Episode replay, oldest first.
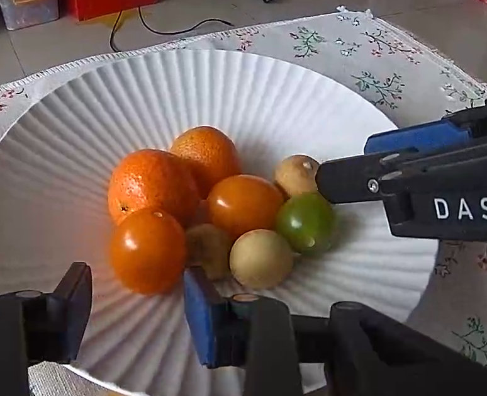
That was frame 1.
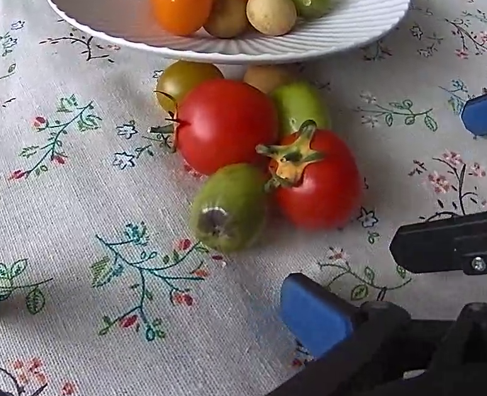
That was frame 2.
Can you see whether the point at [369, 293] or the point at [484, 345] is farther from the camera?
That would be the point at [369, 293].

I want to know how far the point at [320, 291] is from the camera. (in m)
0.125 meters.

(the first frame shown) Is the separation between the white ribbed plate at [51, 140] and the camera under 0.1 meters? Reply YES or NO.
NO.

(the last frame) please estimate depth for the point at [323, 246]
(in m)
Roughly 0.176 meters.

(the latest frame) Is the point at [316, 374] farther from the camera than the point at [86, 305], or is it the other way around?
It's the point at [86, 305].

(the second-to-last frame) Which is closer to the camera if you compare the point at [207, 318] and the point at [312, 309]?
It's the point at [207, 318].

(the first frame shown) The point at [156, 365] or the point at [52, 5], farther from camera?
The point at [52, 5] is the more distant one.

